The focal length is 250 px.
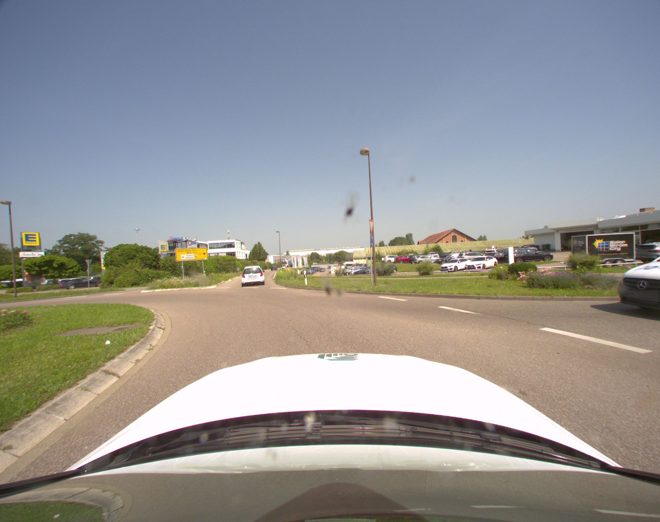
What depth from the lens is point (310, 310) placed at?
26.5ft

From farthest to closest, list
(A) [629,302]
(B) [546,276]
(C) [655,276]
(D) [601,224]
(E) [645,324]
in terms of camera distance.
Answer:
(D) [601,224]
(B) [546,276]
(A) [629,302]
(C) [655,276]
(E) [645,324]

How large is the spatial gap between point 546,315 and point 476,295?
300cm

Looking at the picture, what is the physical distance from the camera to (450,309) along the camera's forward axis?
23.8 ft

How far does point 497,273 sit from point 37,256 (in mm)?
57535

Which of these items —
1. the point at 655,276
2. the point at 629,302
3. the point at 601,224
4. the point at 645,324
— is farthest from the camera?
the point at 601,224

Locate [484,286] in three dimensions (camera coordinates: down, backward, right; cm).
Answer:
(121, -1139, 693)

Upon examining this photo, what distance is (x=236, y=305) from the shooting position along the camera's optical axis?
9.93 m

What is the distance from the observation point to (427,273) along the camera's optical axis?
23186 mm

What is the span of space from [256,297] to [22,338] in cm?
746

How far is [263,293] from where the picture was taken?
13.5 meters

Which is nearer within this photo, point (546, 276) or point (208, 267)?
point (546, 276)

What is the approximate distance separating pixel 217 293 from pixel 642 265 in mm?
17701

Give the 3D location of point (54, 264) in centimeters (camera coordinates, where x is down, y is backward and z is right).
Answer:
(73, -3624, -4113)

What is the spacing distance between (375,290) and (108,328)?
30.2 ft

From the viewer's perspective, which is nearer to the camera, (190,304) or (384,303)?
(384,303)

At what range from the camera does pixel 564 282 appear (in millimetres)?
9326

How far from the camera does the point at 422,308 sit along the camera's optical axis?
7.67 metres

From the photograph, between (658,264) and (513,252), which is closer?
(658,264)

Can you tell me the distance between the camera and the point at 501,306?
7.41 metres

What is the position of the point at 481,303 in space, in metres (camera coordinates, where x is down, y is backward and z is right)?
(1.40, -7.98, 4.76)

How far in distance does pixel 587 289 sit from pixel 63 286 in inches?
2083

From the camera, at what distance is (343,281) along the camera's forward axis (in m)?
23.1
